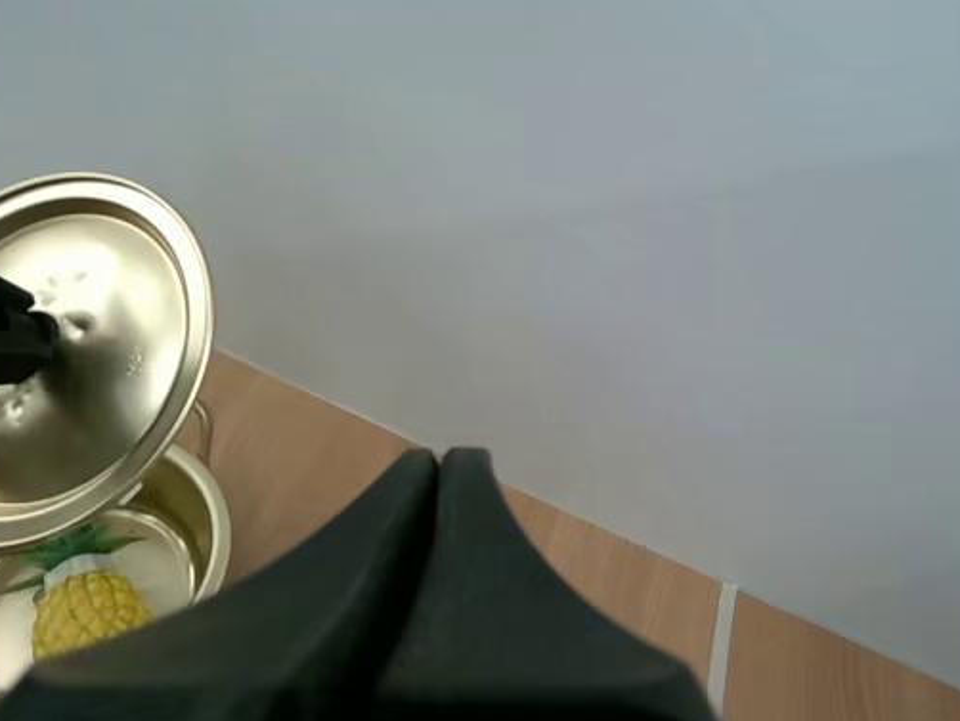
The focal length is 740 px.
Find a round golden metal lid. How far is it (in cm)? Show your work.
Location: (16, 461)
Edges: (34, 540), (95, 174)
Size in pixels = √((95 - 34)² + (540 - 174)²) = 371 px
Real size ≈ 15.8 cm
Depth = focal length · real size / size in pixels = 740 · 15.8 / 371 = 31.5 cm
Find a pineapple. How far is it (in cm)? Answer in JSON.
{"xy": [88, 603], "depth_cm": 38.4}
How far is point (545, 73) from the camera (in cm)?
36.1
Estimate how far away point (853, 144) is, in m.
0.33
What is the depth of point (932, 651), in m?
0.54
